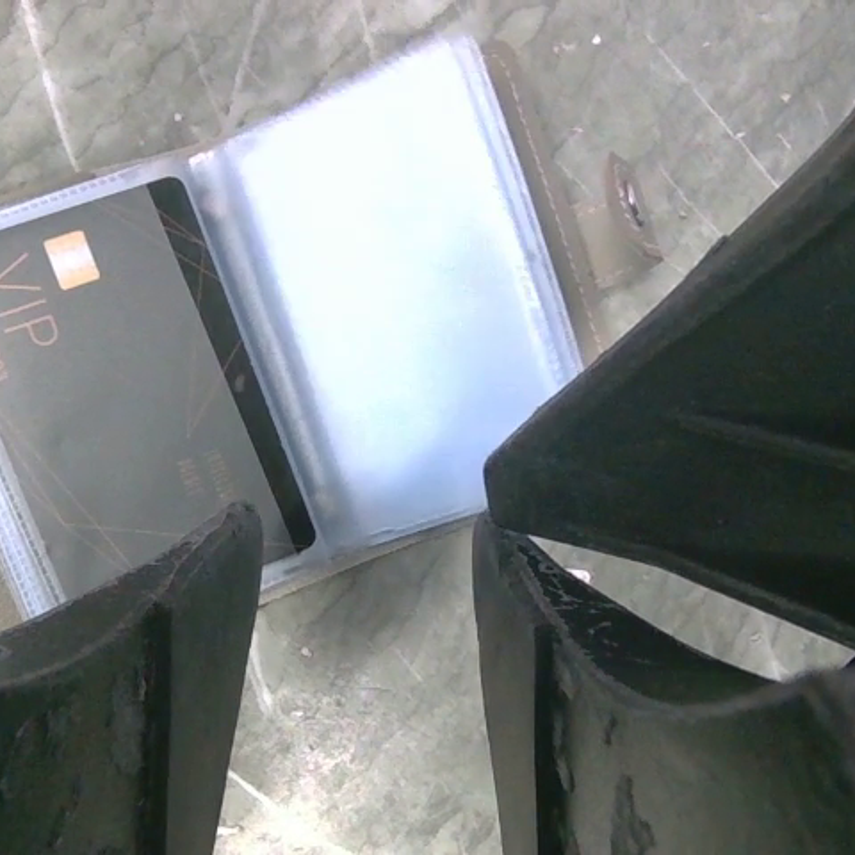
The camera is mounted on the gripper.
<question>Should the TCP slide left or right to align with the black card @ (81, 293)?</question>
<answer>Going by the photo, left.</answer>
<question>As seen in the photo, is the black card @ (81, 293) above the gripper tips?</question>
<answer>Yes.</answer>
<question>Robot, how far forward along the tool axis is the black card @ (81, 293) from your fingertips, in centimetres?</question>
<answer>Roughly 4.3 centimetres.</answer>
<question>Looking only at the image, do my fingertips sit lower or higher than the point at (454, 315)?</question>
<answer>The fingertips are lower in the image.</answer>
